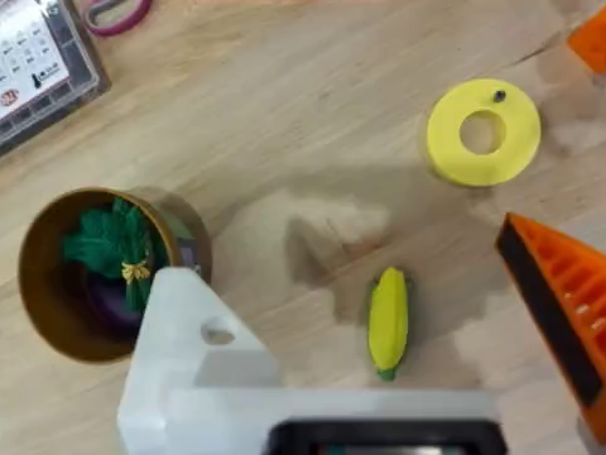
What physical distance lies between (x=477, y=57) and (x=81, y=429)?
0.518 meters

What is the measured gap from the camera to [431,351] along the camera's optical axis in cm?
40.8

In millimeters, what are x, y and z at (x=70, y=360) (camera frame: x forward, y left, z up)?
(454, 237, -136)

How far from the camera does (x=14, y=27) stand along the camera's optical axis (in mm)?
470

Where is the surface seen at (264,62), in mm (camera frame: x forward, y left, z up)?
(456, 38, 163)

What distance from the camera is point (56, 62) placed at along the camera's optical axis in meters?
0.461

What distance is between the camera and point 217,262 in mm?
443

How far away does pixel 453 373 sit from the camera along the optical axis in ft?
1.325

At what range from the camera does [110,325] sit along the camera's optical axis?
1.390ft

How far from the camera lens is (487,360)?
0.401 m

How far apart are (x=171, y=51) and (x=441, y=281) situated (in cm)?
35.1

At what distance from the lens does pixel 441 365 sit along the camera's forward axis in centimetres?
40.5

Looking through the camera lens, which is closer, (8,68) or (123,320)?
(123,320)

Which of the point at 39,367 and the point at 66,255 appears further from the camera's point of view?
the point at 39,367

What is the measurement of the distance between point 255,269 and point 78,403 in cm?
22.5

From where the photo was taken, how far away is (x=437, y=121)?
0.422 m

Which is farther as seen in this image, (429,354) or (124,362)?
(124,362)

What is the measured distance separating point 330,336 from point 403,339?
0.068m

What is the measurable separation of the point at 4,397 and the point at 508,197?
53.1 cm

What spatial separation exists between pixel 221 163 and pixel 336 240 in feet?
0.449

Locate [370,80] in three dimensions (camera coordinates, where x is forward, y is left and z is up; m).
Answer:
(0.439, -0.063, 0.139)
